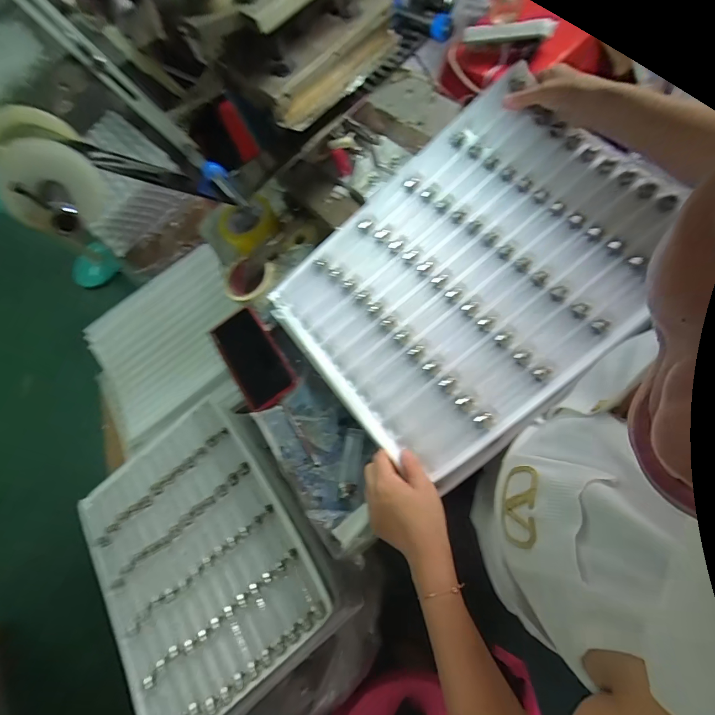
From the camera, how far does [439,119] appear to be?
28.93 inches

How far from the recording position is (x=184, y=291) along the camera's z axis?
0.993 meters

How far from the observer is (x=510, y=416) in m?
0.409

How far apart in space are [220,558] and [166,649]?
0.154 meters

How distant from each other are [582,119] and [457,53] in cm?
59.8

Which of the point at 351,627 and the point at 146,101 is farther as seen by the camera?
the point at 351,627

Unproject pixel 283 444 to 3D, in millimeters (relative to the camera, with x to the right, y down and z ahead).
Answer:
(-102, 120, 514)

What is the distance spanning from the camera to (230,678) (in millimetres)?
559

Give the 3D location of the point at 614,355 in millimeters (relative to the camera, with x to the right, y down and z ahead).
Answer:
(237, -2, 343)

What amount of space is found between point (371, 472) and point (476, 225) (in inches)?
13.48

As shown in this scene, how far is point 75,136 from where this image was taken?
37.9 centimetres

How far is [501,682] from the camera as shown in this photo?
28.9 cm

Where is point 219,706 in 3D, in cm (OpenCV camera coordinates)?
(-20.3, 51.5, 54.9)

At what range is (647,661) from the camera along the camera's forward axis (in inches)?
6.53

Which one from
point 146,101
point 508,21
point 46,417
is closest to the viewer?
point 146,101

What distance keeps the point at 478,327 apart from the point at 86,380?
1.421m

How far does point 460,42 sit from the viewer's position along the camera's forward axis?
0.875m

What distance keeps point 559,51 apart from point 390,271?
778mm

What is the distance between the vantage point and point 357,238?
52.6cm

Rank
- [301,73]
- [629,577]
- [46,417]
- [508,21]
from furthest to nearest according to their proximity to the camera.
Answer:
[46,417] → [508,21] → [301,73] → [629,577]

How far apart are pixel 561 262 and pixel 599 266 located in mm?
41

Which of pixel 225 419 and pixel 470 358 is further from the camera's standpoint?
pixel 225 419

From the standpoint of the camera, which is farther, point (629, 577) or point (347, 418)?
point (347, 418)
